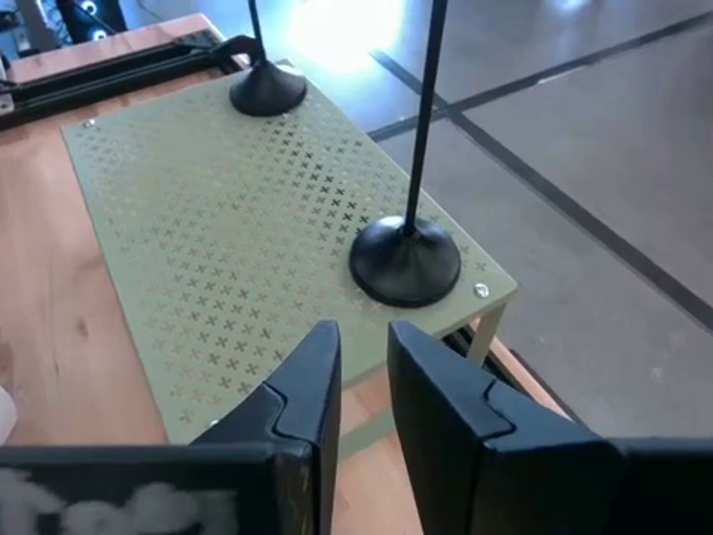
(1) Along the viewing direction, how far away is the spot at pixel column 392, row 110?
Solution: The camera is 208 cm from the spot at pixel column 392, row 110.
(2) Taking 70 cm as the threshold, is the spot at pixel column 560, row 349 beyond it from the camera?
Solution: Yes
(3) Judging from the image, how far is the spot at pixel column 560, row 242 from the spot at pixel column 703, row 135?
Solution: They're about 92 cm apart.
